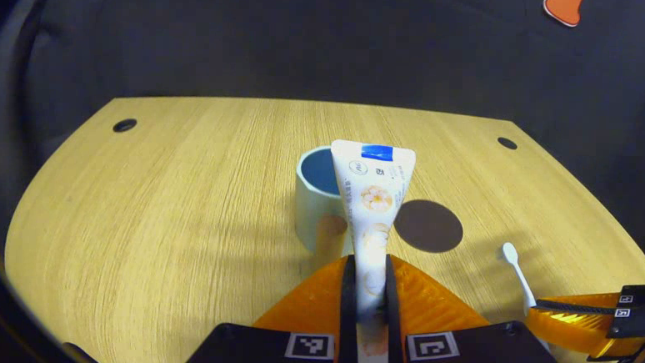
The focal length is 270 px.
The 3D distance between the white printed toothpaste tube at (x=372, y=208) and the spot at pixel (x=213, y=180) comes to 272 mm.
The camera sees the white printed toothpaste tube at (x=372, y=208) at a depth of 136 mm.
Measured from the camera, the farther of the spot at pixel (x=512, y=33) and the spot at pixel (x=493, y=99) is the spot at pixel (x=493, y=99).
